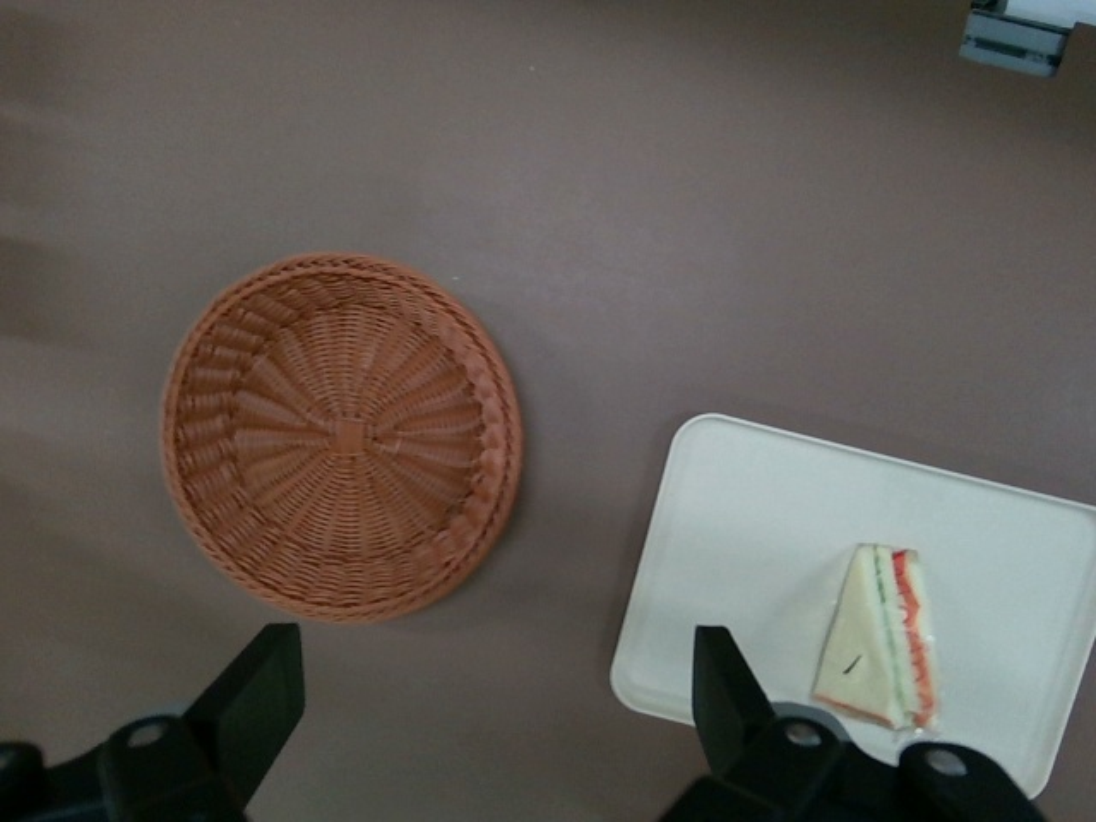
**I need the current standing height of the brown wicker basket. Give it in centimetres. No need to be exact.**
6

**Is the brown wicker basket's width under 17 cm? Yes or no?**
No.

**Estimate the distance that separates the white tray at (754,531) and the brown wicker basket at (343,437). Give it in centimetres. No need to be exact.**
36

